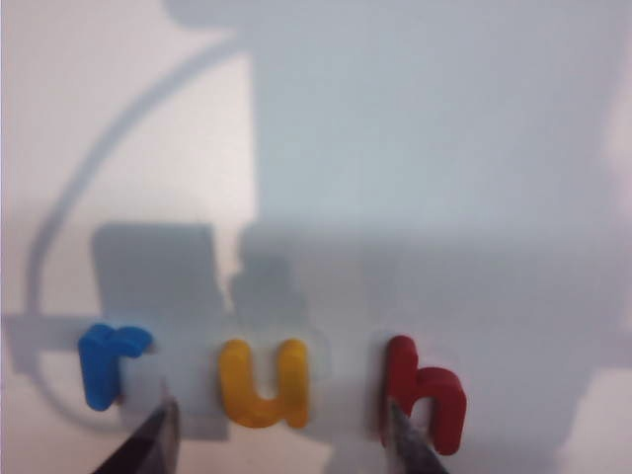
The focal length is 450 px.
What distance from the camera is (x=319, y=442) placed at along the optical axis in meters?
0.13

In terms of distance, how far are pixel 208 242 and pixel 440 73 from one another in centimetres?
6.5

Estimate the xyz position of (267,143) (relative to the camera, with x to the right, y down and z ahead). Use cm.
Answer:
(-1.2, -2.1, 10.0)

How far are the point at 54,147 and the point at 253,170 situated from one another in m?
0.05

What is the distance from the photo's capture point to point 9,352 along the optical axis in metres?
0.12

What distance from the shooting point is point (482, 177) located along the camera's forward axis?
101mm

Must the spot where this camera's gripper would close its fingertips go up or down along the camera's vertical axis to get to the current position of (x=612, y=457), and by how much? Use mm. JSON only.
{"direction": "down", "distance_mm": 25}

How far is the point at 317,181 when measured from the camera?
0.337ft

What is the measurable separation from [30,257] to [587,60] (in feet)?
0.44

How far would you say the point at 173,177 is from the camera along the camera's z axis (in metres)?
0.10

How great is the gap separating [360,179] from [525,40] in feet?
0.14

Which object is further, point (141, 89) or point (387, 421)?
point (387, 421)

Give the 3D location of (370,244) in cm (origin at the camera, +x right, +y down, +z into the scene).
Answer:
(1.2, 0.2, 10.7)

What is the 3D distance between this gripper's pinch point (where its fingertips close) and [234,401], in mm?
27

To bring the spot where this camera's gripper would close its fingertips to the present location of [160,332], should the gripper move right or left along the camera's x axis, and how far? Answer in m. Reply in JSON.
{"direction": "left", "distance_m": 0.033}

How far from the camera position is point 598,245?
0.10 metres

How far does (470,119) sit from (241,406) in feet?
0.30

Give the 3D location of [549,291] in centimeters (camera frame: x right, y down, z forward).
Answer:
(5.5, 1.4, 10.9)

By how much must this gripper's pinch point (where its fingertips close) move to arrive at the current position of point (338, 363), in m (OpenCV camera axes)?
(0.013, -0.003, 0.023)

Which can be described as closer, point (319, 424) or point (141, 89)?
point (141, 89)

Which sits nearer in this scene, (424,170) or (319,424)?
(424,170)

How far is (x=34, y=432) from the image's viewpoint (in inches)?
5.16

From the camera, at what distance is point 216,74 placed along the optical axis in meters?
0.10

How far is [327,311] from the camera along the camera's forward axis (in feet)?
0.37

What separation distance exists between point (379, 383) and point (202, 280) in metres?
0.05
